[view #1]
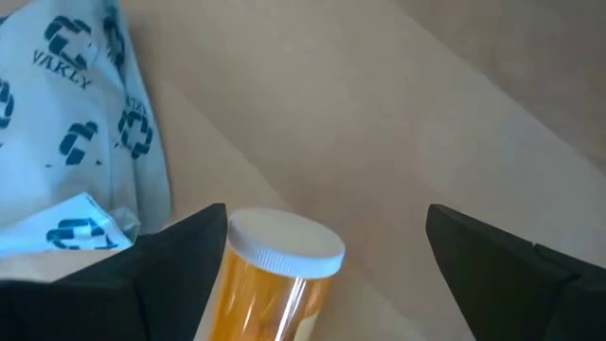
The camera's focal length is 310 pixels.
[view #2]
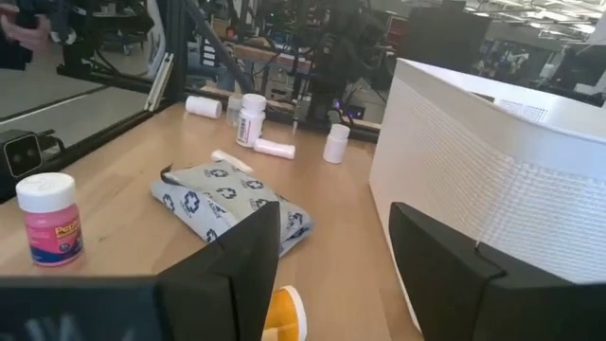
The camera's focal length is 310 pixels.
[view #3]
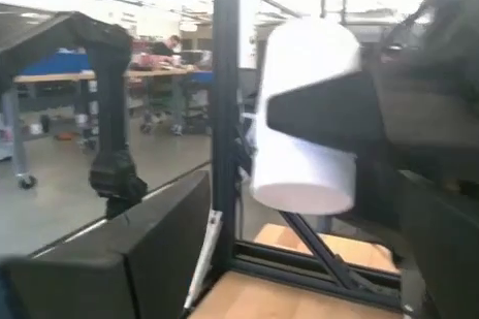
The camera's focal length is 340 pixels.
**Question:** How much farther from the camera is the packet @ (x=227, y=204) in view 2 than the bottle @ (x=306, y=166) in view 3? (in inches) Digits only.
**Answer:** 8.3

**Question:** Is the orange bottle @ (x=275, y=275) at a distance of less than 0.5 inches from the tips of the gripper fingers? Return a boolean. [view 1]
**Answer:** false

